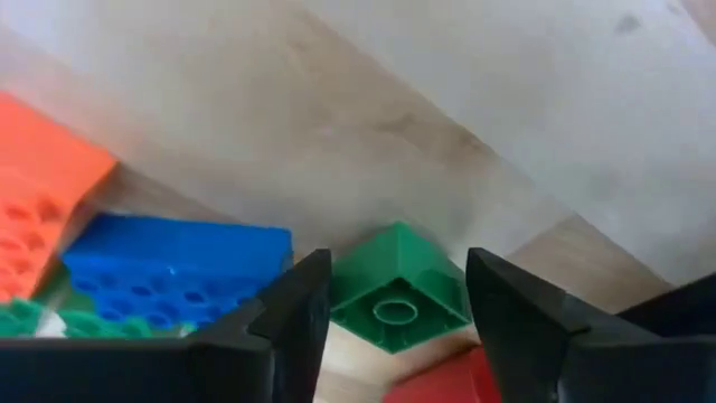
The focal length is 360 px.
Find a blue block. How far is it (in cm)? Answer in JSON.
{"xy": [165, 270], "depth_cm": 10.4}
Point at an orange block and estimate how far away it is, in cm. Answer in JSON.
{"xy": [56, 167], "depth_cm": 9.2}
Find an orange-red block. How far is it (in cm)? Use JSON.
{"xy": [455, 382], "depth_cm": 15.1}
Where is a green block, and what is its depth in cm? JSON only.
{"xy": [398, 291], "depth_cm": 10.9}
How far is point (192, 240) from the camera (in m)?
0.111
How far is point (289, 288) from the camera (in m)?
0.079
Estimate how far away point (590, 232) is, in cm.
10.9
